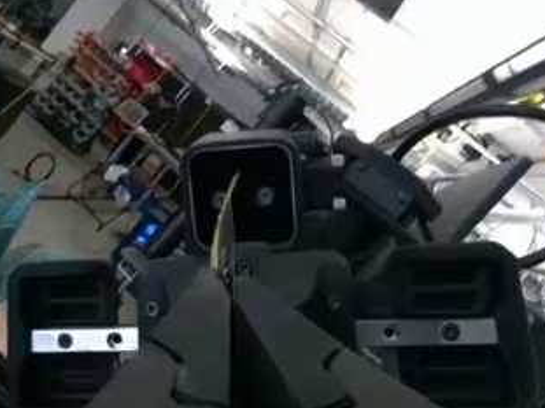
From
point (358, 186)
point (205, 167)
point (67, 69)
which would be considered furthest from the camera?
point (67, 69)

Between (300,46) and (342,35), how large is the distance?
376 millimetres

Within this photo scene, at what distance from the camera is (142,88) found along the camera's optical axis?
4.811 m

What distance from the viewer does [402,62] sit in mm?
4708

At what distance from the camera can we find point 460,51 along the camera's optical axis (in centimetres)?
419.9

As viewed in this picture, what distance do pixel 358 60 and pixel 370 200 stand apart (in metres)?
4.833

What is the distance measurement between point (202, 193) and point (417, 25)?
437.3 centimetres

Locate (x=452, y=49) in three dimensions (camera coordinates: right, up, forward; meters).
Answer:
(1.251, 1.092, 4.239)

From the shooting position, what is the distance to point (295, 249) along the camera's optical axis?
24.0 cm

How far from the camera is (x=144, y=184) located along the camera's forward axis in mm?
4767

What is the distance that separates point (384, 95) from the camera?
4886 millimetres

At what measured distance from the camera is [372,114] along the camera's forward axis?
16.277 ft

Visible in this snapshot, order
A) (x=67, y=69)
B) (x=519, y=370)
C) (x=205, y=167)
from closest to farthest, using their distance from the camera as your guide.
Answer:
1. (x=519, y=370)
2. (x=205, y=167)
3. (x=67, y=69)

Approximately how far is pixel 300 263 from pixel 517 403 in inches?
3.36

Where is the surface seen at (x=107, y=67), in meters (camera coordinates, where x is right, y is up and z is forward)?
(-1.426, 1.186, 4.750)

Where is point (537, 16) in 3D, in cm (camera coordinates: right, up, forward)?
(147.1, 106.1, 345.0)

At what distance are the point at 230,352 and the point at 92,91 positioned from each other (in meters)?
5.016

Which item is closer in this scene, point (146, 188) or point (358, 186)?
point (358, 186)

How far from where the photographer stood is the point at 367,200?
0.965ft

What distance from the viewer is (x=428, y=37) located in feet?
14.160

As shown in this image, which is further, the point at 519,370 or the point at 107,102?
the point at 107,102

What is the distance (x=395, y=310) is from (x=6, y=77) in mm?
4410
